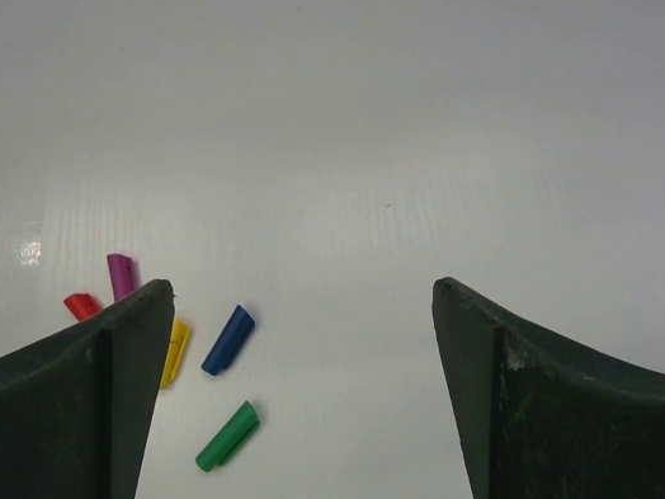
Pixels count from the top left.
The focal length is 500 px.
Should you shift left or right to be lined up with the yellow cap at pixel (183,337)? I'd say left.
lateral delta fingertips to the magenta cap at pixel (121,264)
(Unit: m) That's 0.112 m to the left.
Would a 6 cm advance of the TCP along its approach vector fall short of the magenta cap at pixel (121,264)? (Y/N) Y
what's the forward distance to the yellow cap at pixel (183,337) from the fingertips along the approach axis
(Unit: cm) The yellow cap at pixel (183,337): 5.6 cm.
